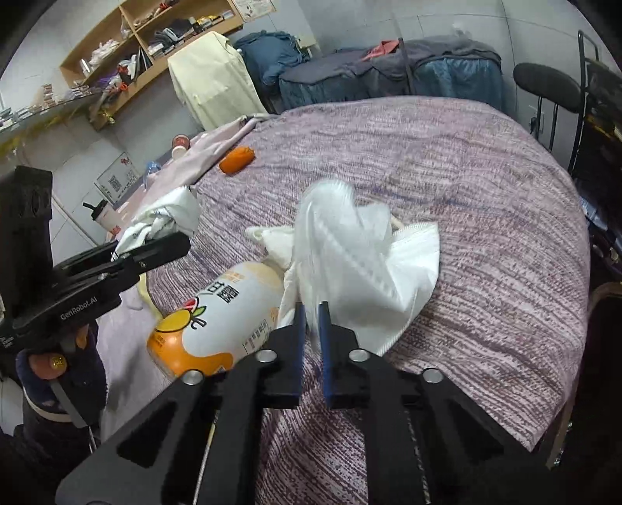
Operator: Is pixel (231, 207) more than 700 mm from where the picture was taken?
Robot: No
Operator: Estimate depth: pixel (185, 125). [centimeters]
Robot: Its depth is about 166.8 cm.
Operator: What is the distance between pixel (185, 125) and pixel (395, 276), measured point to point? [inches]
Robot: About 87.8 in, straight-line.
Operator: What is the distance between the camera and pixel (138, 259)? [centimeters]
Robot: 12.3 cm or so.
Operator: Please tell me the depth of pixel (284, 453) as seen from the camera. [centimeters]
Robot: Approximately 9.4 cm.
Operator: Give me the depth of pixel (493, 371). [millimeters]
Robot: About 82 mm.
